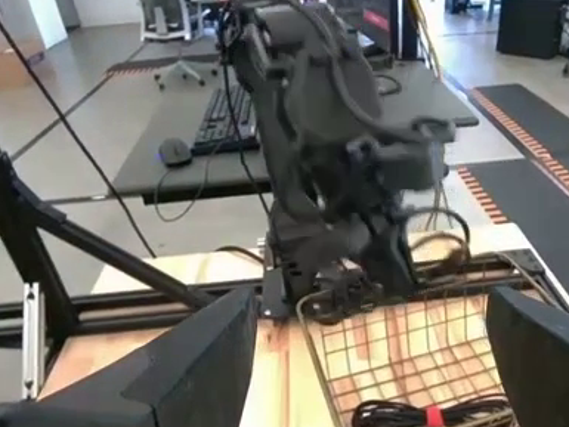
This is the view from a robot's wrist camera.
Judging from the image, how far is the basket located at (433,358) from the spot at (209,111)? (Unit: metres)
~0.91 m

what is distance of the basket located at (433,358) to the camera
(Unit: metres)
~0.63 m

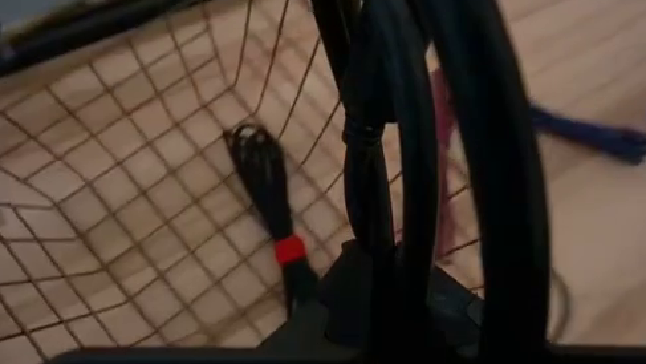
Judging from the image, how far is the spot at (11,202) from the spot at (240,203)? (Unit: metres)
~0.16 m

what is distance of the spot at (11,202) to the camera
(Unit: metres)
~0.31 m

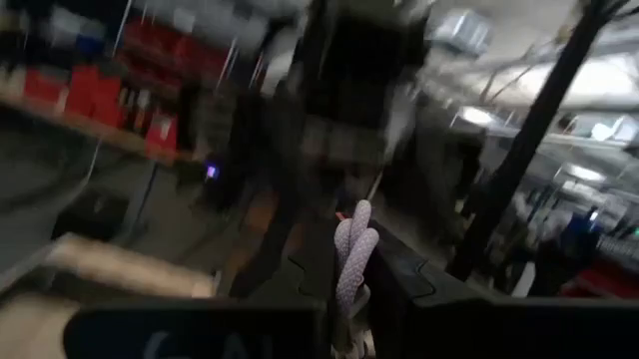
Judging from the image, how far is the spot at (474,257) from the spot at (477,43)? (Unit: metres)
~3.63 m

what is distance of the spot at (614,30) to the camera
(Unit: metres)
~2.66 m

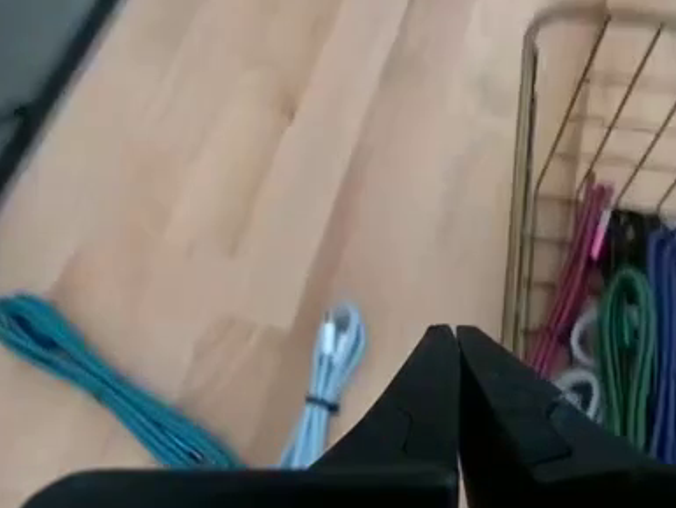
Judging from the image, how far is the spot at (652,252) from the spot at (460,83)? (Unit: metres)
~0.17 m

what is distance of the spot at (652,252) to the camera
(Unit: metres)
~0.29 m

